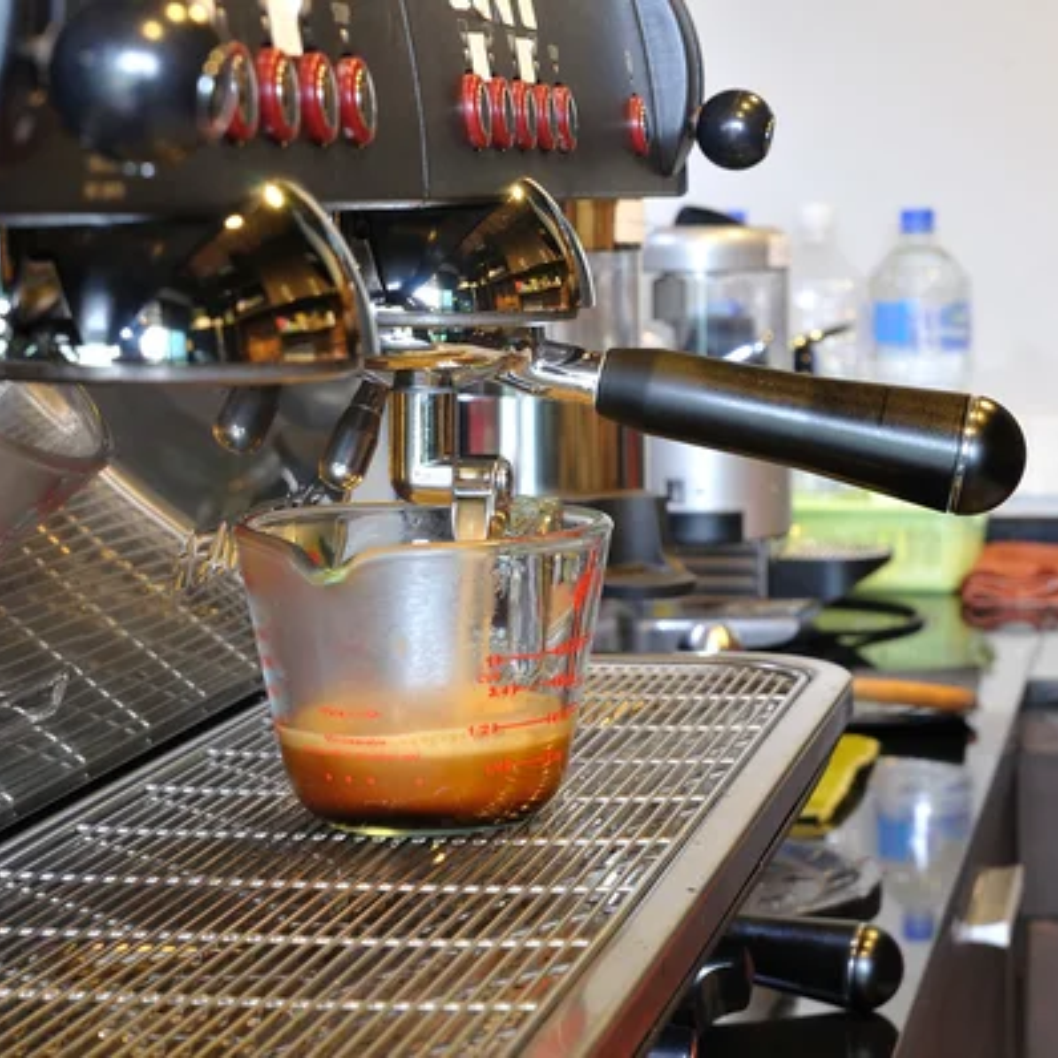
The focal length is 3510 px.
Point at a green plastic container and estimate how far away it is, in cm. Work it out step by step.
Position in the image: (899, 532)
Edge pixels: (796, 509), (974, 562)
Span in pixels = sqrt((974 - 796)**2 + (562 - 509)**2) = 186 px
Physical span ~ 15.1 cm
Distance = focal length * physical span / span in pixels = 3510 * 15.1 / 186 = 285.0 cm
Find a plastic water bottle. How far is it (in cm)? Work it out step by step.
Position in the image: (921, 312)
Edge pixels: (915, 211), (926, 386)
Span in pixels = sqrt((926 - 915)**2 + (386 - 211)**2) = 175 px
Physical span ~ 14.7 cm
Distance = focal length * physical span / span in pixels = 3510 * 14.7 / 175 = 294.8 cm
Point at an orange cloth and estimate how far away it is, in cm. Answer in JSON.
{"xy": [1051, 583], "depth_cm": 278.5}
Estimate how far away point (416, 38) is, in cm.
159.1
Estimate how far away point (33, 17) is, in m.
1.415
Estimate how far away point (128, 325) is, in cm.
144.8
